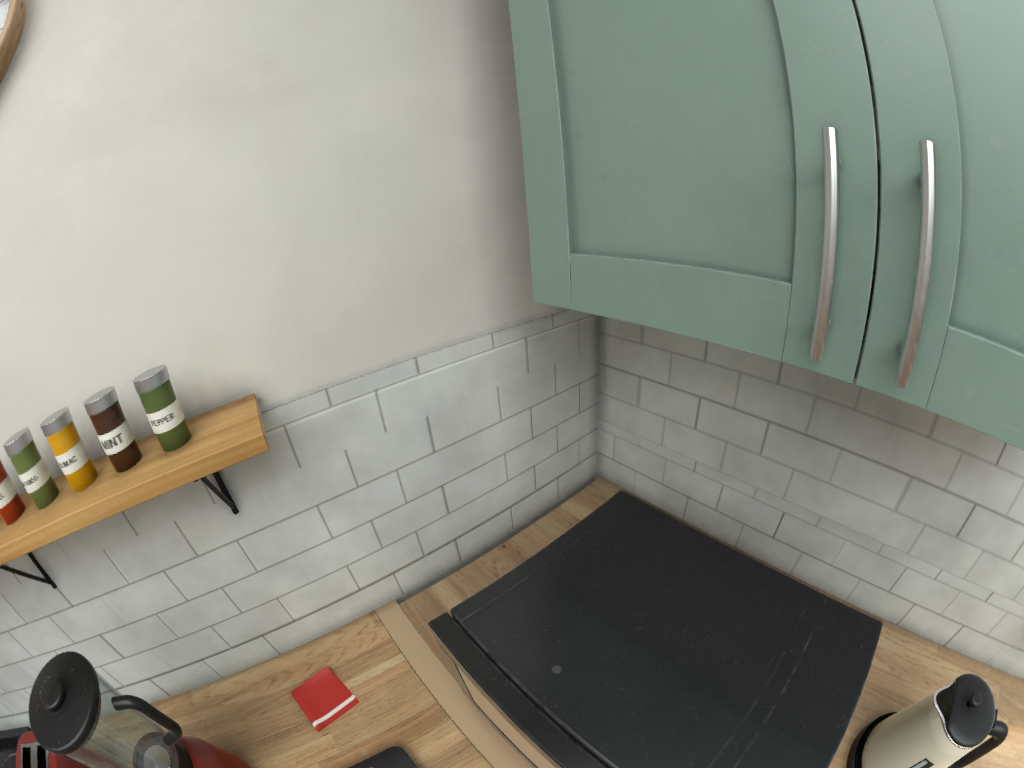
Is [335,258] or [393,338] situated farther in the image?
[393,338]

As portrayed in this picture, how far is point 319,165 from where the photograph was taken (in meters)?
0.418

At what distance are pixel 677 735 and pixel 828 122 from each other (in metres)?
0.539

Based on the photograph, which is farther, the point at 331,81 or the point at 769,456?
the point at 769,456

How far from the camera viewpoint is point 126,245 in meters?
0.285

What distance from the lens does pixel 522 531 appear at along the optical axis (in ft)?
2.878

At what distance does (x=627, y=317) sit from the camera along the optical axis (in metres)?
0.411

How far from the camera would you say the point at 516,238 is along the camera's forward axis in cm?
66.0

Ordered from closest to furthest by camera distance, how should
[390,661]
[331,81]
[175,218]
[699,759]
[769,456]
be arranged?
[699,759] < [175,218] < [331,81] < [390,661] < [769,456]

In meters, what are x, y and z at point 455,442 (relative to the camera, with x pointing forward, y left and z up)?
(0.698, 0.102, -0.106)

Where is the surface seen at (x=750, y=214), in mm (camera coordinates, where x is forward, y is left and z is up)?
(272, -205, 146)

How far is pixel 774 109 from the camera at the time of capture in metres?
0.213

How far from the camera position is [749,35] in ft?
0.630

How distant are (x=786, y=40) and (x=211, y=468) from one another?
0.657m

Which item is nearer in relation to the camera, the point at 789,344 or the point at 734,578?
the point at 789,344

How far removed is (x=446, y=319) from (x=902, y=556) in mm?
943

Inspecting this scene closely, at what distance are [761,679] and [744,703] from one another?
3.5 cm

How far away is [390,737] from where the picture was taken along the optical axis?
1.413 feet

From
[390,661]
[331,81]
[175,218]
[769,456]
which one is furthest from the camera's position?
[769,456]

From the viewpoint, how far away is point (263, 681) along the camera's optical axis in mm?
490

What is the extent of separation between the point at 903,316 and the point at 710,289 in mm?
180

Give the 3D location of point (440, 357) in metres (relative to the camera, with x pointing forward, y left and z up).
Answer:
(0.628, 0.116, 0.043)

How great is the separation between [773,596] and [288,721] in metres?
0.791
